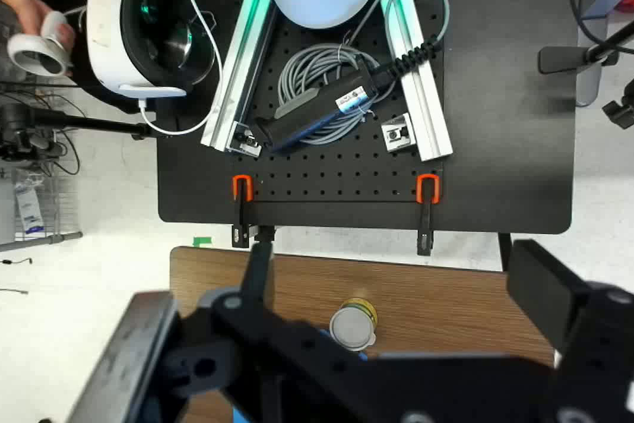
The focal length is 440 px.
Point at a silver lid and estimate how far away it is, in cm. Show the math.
Location: (356, 326)
Edges: (342, 309), (361, 349)
Apparent size = √((361 − 342)² + (349 − 309)²) = 44 px
Real size ≈ 6.2 cm
Distance = focal length × real size ÷ apparent size = 440 × 6.2 ÷ 44 = 62.0 cm
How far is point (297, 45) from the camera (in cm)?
63.2
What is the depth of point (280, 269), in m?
0.727
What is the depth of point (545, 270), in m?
0.131
